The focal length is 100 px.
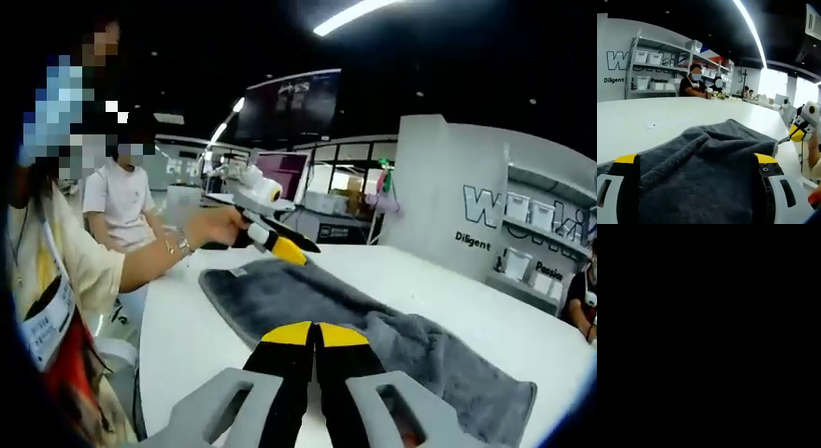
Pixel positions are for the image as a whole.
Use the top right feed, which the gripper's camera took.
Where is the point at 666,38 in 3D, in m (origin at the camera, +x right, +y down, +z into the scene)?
(-1.165, -2.180, 2.189)

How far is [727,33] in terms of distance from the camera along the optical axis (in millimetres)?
2619

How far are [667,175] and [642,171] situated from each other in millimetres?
55

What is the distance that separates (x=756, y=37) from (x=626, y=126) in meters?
3.241

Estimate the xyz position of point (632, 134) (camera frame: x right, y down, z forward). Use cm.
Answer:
(-25.5, 7.9, 26.6)

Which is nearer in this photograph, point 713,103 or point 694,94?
point 713,103

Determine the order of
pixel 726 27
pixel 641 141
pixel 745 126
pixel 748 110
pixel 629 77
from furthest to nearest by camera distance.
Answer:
1. pixel 726 27
2. pixel 629 77
3. pixel 748 110
4. pixel 745 126
5. pixel 641 141

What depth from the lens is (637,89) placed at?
1603 mm

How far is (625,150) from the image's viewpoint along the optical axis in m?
0.187

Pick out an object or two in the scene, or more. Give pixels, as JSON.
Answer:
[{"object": "shelves", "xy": [655, 68]}]

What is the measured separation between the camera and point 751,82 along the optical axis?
19.426ft

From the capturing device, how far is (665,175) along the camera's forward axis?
6.14 inches

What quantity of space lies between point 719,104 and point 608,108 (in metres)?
1.063

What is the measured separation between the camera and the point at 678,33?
244.6cm

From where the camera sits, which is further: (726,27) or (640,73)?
(726,27)

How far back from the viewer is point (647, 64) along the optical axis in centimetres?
155.2

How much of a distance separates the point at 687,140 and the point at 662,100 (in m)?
0.691

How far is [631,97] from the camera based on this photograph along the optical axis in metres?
1.921
